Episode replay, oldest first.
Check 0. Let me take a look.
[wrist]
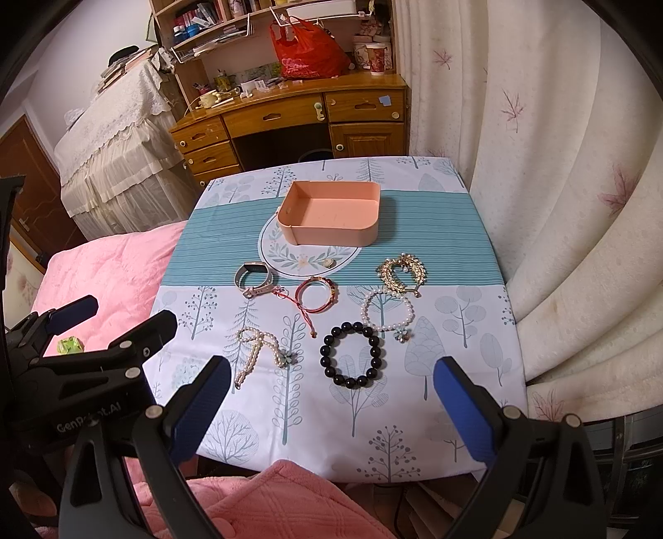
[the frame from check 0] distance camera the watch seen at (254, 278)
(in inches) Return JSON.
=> {"result_in": 16.8}
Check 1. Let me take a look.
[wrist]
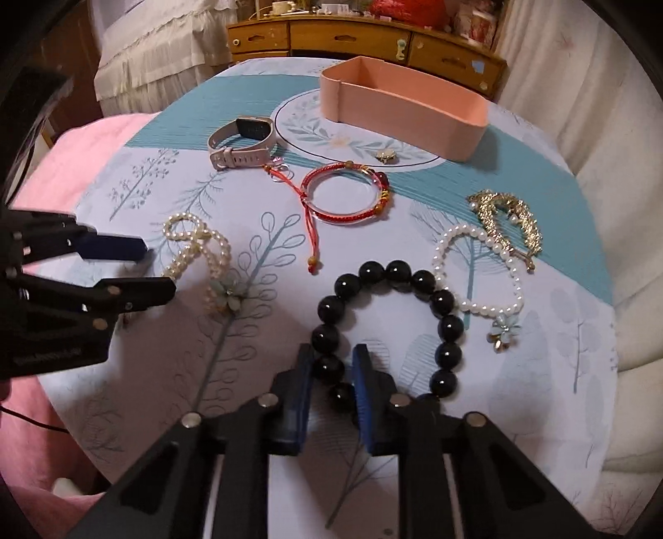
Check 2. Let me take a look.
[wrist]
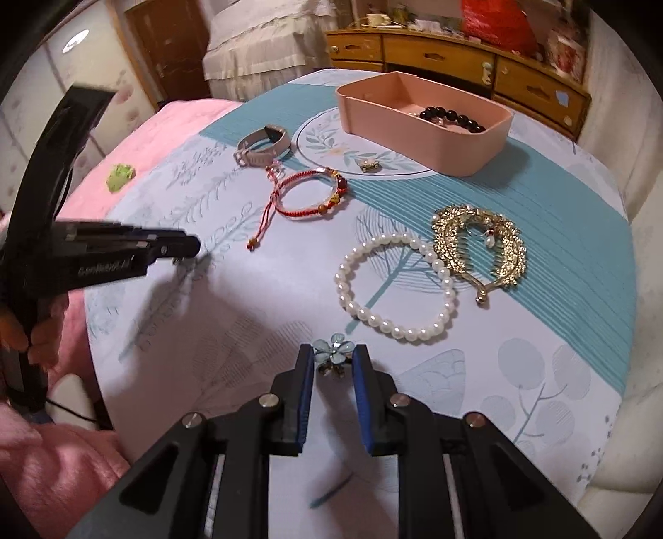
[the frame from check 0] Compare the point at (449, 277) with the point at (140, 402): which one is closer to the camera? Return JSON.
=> {"result": "point at (140, 402)"}
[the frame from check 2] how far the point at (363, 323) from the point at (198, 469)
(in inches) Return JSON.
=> {"result_in": 4.5}
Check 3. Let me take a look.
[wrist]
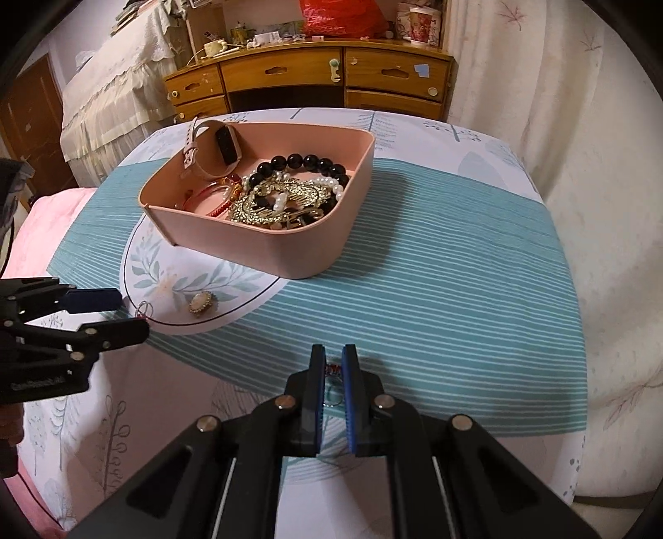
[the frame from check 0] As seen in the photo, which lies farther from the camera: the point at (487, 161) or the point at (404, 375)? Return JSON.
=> {"result": "point at (487, 161)"}
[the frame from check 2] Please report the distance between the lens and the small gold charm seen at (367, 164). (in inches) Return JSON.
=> {"result_in": 8.1}
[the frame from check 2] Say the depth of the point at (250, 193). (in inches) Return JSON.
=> {"result_in": 8.7}
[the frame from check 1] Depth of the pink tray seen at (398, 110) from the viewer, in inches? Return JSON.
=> {"result_in": 7.2}
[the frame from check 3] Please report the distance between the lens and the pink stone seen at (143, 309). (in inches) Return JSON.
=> {"result_in": 6.2}
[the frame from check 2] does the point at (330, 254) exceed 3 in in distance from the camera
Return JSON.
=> {"result": true}
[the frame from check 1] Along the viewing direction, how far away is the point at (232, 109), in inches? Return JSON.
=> {"result_in": 9.6}
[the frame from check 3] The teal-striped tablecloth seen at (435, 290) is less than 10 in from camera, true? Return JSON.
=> {"result": true}
